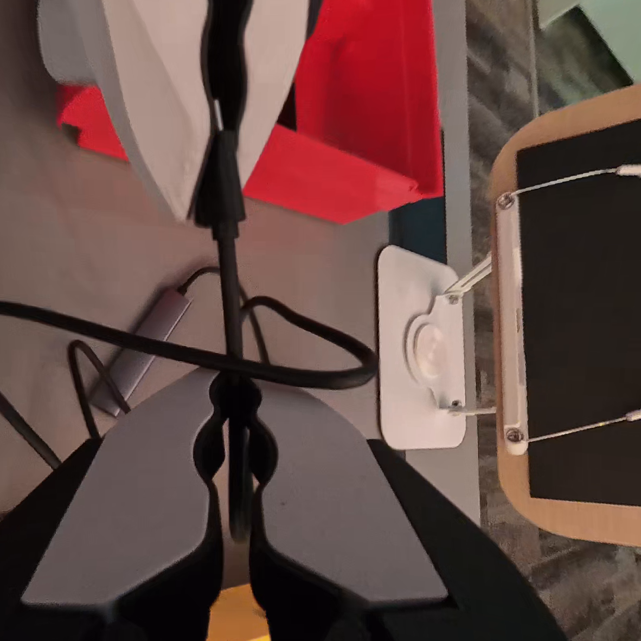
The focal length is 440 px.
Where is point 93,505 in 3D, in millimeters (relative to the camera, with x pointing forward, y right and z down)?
(69, -41, 33)

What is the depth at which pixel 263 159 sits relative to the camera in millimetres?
333

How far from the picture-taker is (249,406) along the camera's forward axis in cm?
11.2

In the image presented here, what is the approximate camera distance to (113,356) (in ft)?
0.946

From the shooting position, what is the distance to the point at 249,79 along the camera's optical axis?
118mm

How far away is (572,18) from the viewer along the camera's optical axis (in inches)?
149.54

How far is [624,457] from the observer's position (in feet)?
1.150

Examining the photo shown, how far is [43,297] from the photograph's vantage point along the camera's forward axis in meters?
0.263

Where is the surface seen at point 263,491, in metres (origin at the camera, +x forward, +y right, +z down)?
(0.078, -0.011, 0.032)

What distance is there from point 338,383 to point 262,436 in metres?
0.025

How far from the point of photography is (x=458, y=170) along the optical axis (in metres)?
0.675

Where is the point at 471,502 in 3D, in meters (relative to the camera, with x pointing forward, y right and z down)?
(0.572, 0.189, 0.238)

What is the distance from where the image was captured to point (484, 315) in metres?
2.241
